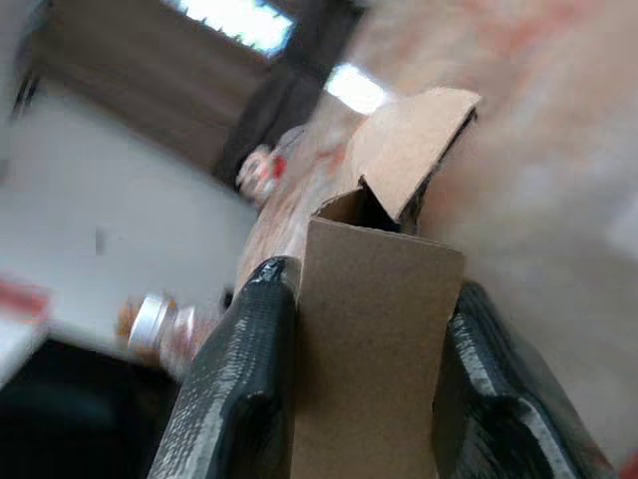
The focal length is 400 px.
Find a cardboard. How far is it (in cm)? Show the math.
Pixel: (380, 289)
Edge pixels: (302, 277), (458, 291)
Span in the image = sqrt((458 - 302)^2 + (291 - 277)^2) = 157 px
Actual span ≈ 2.9 cm
Depth = focal length * actual span / span in the image = 400 * 2.9 / 157 = 7.4 cm
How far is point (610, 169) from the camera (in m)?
0.144
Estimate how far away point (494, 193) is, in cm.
19.6
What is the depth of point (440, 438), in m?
0.072
